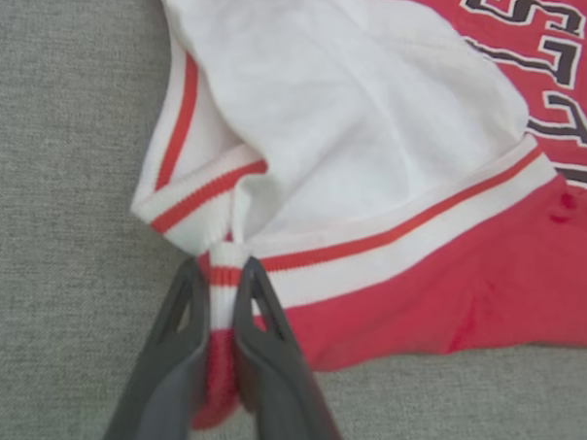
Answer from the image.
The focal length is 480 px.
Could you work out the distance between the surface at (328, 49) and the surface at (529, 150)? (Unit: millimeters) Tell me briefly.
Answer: The surface at (328, 49) and the surface at (529, 150) sit about 87 mm from each other.
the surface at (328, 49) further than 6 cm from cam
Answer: Yes.
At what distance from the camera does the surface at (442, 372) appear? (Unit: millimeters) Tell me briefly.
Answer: Seen from the camera, the surface at (442, 372) lies at a depth of 170 mm.
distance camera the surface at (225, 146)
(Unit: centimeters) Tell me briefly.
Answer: In camera coordinates, the surface at (225, 146) has a depth of 13 cm.
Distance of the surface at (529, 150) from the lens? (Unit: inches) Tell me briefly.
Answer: Measured from the camera, the surface at (529, 150) is 7 in away.
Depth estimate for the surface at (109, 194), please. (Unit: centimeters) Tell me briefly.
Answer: The surface at (109, 194) is at a depth of 15 cm.
